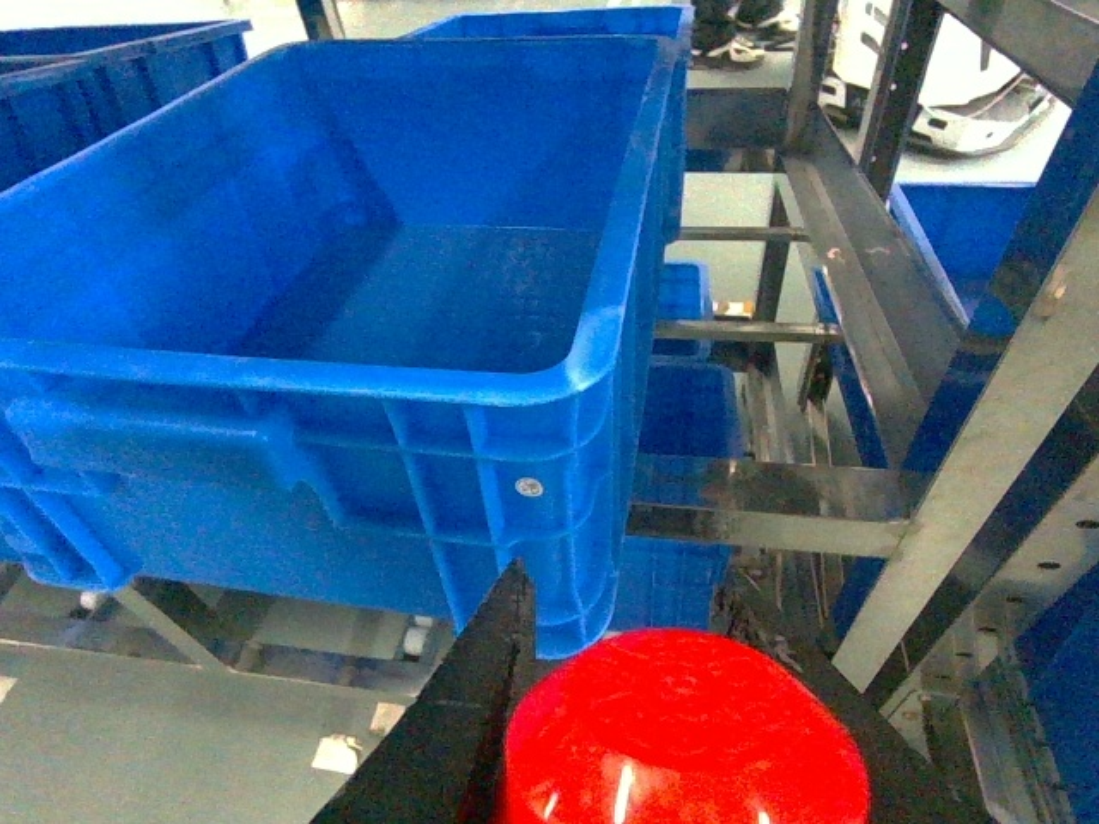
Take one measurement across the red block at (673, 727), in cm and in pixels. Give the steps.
Physical span ≈ 3.3 cm
Endpoints: (509, 727), (843, 727)
Span in pixels = 843 - 509 = 334 px
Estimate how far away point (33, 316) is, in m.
0.357
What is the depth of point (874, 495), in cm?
39.1
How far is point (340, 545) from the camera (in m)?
0.289
